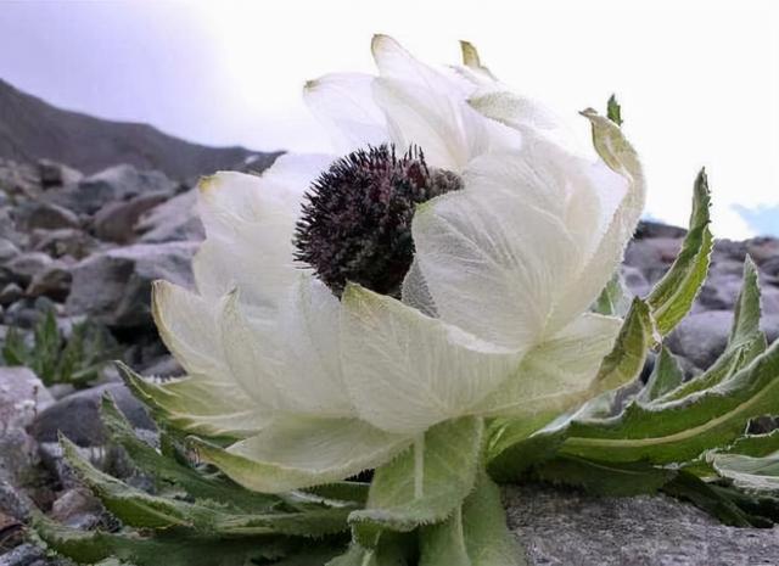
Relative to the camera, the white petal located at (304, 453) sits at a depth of forty-one centimetres.
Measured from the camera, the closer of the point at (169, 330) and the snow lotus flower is the snow lotus flower.
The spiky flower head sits forty-two centimetres from the camera.
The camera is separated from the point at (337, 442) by forty-one centimetres.
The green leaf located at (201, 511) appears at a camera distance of forty-three centimetres.
